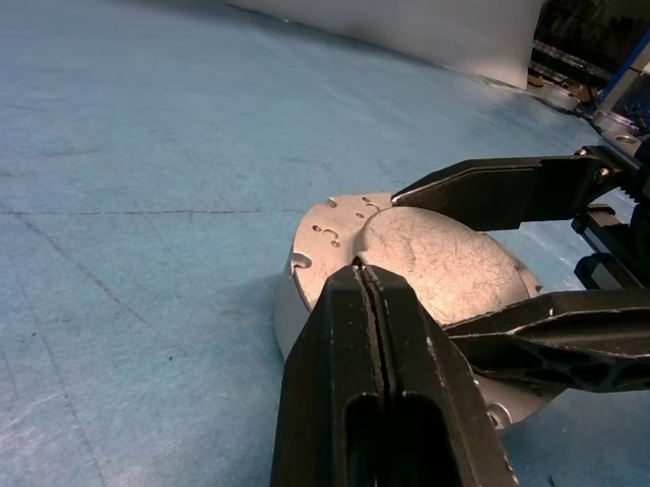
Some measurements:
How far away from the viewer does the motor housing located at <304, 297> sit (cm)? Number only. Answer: 10.9
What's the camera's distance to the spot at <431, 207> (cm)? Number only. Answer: 14.4
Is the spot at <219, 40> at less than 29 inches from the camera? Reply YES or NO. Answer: YES
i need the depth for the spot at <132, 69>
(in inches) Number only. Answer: 10.2
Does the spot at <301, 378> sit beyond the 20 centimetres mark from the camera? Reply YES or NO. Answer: NO
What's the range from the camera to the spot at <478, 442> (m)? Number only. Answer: 0.054
